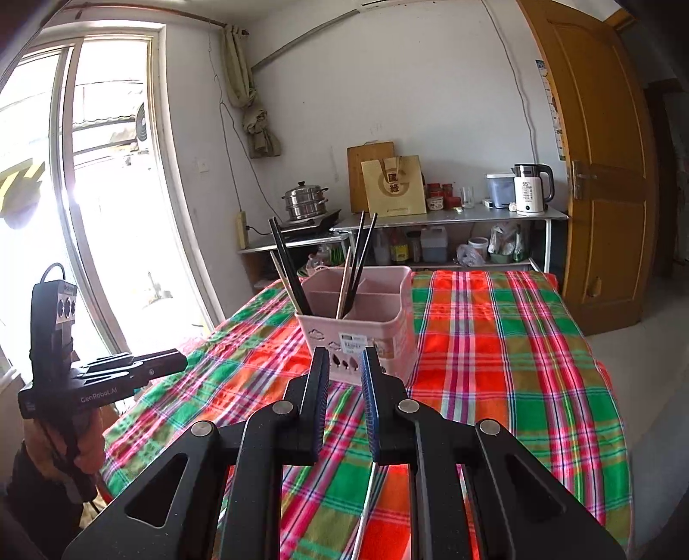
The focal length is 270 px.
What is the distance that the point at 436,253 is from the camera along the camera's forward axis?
1.50 m

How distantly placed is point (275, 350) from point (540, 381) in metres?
0.44

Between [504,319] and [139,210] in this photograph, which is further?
[139,210]

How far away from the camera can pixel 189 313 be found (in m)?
2.35

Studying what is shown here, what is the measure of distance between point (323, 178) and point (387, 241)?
2.060 ft

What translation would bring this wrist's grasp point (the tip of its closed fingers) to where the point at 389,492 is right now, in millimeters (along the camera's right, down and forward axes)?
(45, 164, 72)

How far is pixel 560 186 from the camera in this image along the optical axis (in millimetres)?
1130

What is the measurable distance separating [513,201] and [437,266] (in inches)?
23.53

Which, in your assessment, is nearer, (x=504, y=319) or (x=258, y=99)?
(x=504, y=319)

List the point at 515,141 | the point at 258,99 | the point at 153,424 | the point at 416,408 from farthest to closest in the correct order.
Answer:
the point at 258,99 → the point at 515,141 → the point at 153,424 → the point at 416,408

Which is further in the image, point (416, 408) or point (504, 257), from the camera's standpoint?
point (504, 257)

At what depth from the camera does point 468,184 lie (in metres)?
1.38

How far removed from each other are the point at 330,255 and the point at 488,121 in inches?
49.63

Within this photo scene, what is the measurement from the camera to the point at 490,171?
1286 millimetres

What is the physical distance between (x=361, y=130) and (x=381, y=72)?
0.44 meters

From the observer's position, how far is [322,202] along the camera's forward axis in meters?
1.52

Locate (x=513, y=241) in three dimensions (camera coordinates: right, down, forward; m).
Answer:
(0.985, -0.276, 1.288)

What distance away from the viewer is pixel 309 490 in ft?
0.71

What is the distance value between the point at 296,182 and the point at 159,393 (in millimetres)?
1669

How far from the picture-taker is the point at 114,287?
7.929 ft

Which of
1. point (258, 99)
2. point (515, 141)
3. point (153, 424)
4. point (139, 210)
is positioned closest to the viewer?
point (153, 424)

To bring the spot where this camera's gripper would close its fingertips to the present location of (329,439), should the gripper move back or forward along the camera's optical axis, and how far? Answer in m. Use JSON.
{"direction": "forward", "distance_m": 0.151}

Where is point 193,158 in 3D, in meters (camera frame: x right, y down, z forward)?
(-0.851, -0.749, 1.210)

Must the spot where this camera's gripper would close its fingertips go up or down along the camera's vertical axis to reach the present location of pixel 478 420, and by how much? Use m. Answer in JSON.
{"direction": "down", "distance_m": 0.115}

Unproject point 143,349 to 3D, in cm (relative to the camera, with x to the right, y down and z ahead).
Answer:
(-200.3, 60.3, 206.7)

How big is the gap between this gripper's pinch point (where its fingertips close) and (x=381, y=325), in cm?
17.2

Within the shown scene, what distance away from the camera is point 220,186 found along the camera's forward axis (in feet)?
4.62
